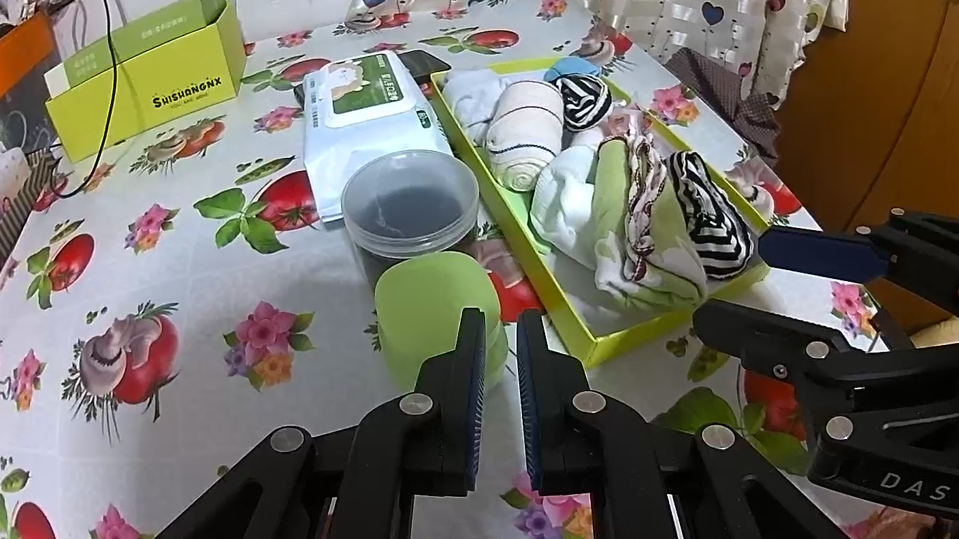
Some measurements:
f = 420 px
What width must the gripper clear to close on the white cloth seen at <523, 140>? Tell me briefly. About 5 cm.
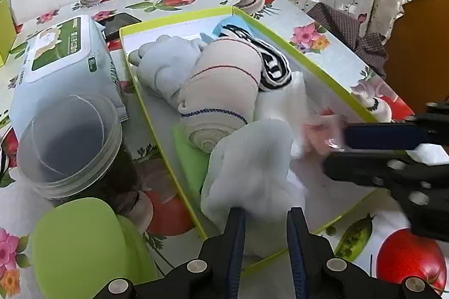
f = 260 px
What width must the gripper clear to close on the beige towel seen at <216, 100>? Tell me briefly. About 5 cm.
